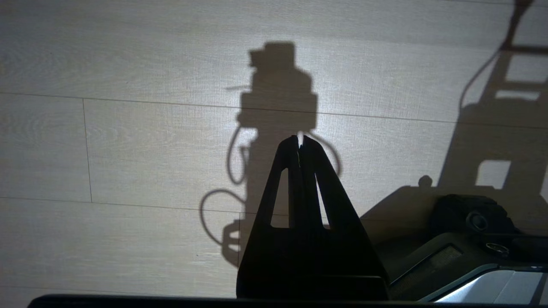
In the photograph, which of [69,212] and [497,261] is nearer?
[497,261]

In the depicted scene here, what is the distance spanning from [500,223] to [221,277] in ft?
1.597

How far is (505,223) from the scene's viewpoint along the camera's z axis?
1.237 ft

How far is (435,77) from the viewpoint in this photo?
47.8 cm

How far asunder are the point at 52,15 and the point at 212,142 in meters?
0.331

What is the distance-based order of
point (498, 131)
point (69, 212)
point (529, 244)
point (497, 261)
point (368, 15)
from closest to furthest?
1. point (497, 261)
2. point (529, 244)
3. point (368, 15)
4. point (498, 131)
5. point (69, 212)

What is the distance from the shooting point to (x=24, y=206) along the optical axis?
1.767 ft

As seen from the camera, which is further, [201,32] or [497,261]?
[201,32]

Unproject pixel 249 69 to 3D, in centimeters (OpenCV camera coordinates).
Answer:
(-4.3, -14.7, 47.7)

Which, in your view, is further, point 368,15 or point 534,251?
point 368,15

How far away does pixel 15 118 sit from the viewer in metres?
0.497

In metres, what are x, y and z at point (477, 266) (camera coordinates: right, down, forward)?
(0.211, 0.116, 0.288)

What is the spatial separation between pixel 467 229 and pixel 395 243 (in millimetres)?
187

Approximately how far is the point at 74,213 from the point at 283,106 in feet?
1.499

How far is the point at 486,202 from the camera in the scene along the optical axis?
0.447 metres

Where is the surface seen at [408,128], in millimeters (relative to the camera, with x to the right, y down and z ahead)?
(238, -50, 498)

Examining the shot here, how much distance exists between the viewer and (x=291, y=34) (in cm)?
46.3

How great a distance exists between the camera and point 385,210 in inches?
21.04

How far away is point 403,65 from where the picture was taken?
0.473 m

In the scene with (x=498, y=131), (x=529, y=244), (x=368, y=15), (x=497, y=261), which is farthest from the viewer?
(x=498, y=131)

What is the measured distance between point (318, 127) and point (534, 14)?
1.286 ft

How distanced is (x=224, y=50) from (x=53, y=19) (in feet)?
0.934

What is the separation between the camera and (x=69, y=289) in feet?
1.916
